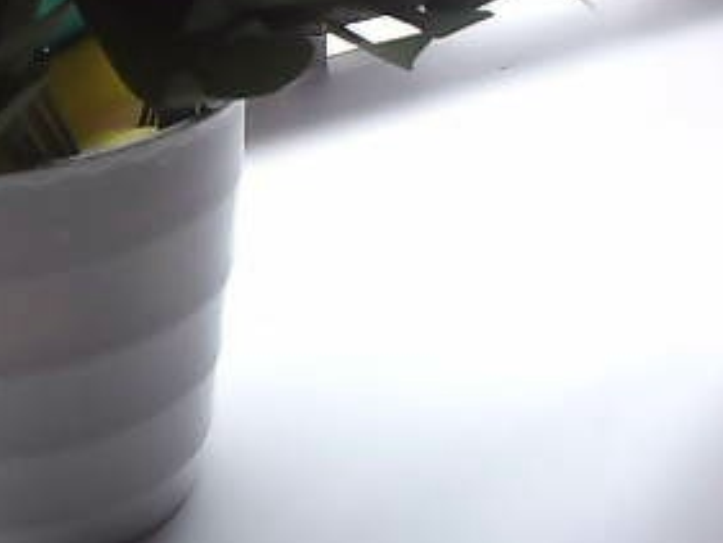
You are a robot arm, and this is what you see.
Operator: How far away from the viewer does the spot at pixel (245,526) sit in mm? Reply in plain English.
Robot: From the viewpoint of this photo, the spot at pixel (245,526) is 348 millimeters away.
Operator: Estimate how far from the lens the spot at pixel (201,240) is. Give it in mm. Reply in plain English.
Robot: The distance between the lens and the spot at pixel (201,240) is 308 millimeters.
Operator: how much deeper in the frame is the spot at pixel (402,214) than the spot at pixel (42,178)
Give it in mm. Reply in plain English.
Robot: The range offset of the spot at pixel (402,214) beyond the spot at pixel (42,178) is 306 millimeters.
Operator: Let me know the depth of the spot at pixel (356,330). Give it in mm. Reply in plain English.
Robot: Along the camera's viewing axis, the spot at pixel (356,330) is 463 millimeters out.
Operator: Length of the straight line joining the spot at pixel (356,330) and the spot at pixel (245,526) in mm? Reply in plain English.
Robot: The actual distance between the spot at pixel (356,330) and the spot at pixel (245,526) is close to 132 millimeters.
